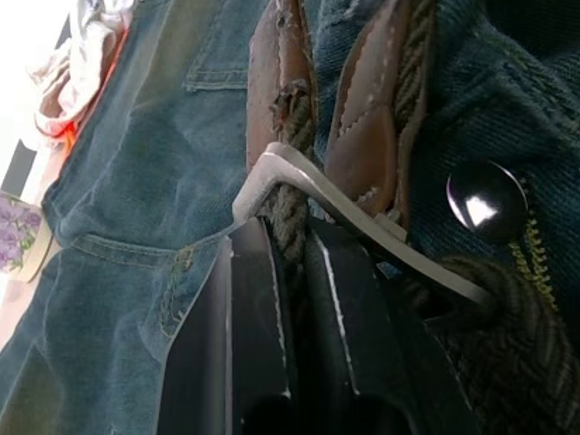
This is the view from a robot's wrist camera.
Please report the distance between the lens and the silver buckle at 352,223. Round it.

about 9 cm

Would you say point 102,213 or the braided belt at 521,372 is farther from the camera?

point 102,213

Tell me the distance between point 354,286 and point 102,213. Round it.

about 25 cm

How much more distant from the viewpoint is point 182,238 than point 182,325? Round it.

about 16 cm

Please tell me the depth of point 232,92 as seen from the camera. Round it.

about 24 cm

